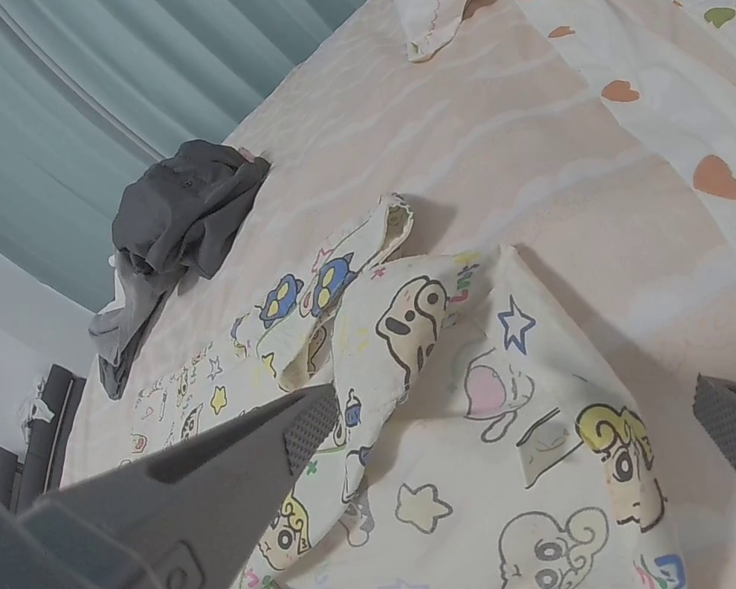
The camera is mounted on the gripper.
In the real scene, the spot at pixel column 495, row 538 and the spot at pixel column 163, row 201 are separated by 55.1 centimetres, point to point.
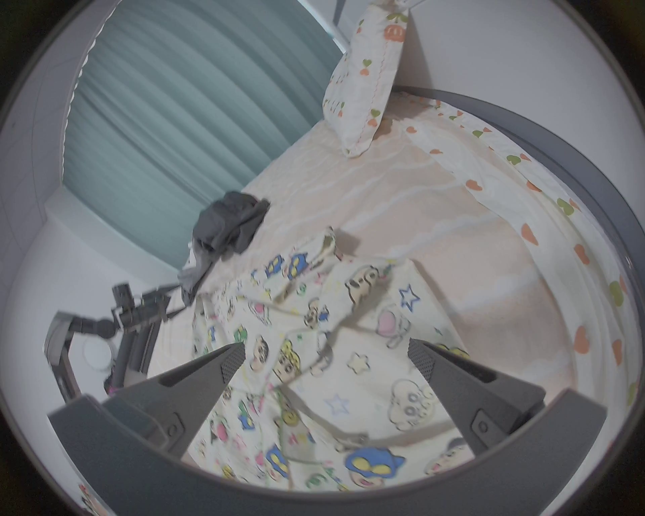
In the real scene, the spot at pixel column 277, row 244 and the spot at pixel column 466, row 319 are separated by 33.9 centimetres, point to point.
